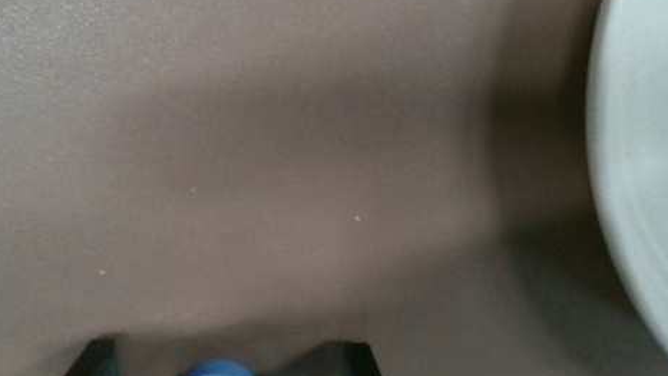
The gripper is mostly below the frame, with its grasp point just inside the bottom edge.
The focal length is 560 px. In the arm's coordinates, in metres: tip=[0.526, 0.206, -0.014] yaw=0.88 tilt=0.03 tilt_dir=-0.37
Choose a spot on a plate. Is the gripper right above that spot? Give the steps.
Plate: at (657, 81)
Where the gripper would land: (233, 368)
Gap right in the image ≈ 0.107 m
Gap up in the image ≈ 0.082 m
Image right, in the arm's axes = (cos(yaw), sin(yaw)) = (cos(0.88), sin(0.88)) = (0.637, 0.771)
Image up, in the arm's axes = (-sin(yaw), cos(yaw)) = (-0.771, 0.637)
Move = gap right × image right + gap up × image up = 0.107 × (0.637, 0.771) + 0.082 × (-0.771, 0.637) = (0.005, 0.135) m
Goal = tip + move = (0.526, 0.206) + (0.005, 0.135) = (0.531, 0.341) m
Length of the move = √(0.005² + 0.135²) = 0.135 m
Lined up (within 0.02 m)? 0.135 ≥ 0.02, so no
